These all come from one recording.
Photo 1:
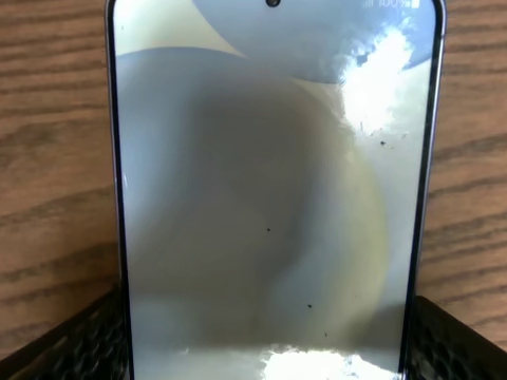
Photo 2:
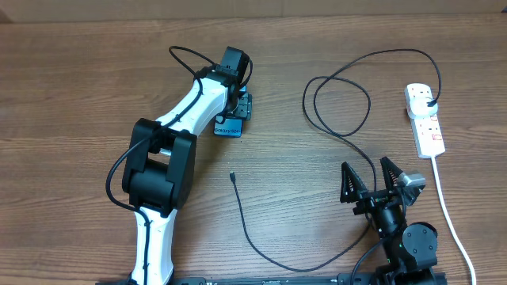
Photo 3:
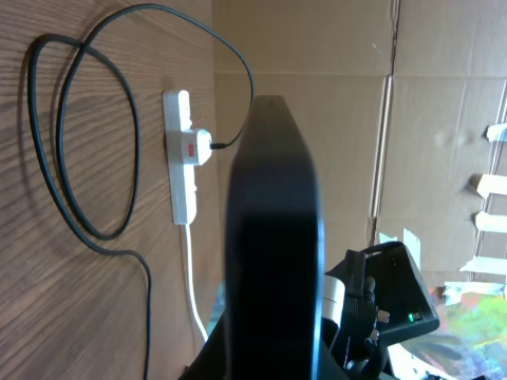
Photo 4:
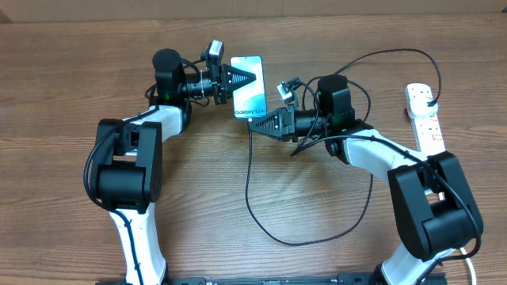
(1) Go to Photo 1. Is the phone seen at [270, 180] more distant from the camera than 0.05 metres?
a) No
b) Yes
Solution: b
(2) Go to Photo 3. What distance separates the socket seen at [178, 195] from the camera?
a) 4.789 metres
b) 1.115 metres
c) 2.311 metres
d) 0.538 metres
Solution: d
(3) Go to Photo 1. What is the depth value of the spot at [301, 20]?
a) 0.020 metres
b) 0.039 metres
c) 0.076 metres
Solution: c
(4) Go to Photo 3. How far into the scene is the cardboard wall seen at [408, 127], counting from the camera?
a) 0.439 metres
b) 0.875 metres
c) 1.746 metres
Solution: b
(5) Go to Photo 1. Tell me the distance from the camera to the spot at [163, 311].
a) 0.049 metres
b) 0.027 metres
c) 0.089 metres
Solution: c
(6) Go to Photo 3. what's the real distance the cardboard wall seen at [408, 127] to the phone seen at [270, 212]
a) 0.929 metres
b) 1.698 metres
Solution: a
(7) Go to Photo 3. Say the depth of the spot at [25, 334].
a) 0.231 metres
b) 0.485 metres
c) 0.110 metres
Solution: a
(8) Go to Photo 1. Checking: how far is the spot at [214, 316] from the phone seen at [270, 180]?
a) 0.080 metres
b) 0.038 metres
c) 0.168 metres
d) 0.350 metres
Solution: b
